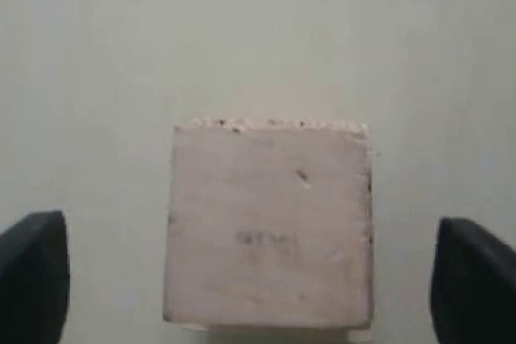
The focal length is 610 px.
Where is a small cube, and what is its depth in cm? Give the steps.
Position in the image: (269, 224)
Edges: (167, 223), (373, 230)
Span in the image = sqrt((373 - 167)^2 + (230 - 223)^2) = 206 px
Real span ≈ 4.1 cm
Distance = focal length * real span / span in the image = 610 * 4.1 / 206 = 12.1 cm
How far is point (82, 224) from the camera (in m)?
0.350
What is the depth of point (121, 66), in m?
0.370
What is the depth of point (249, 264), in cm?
12.1
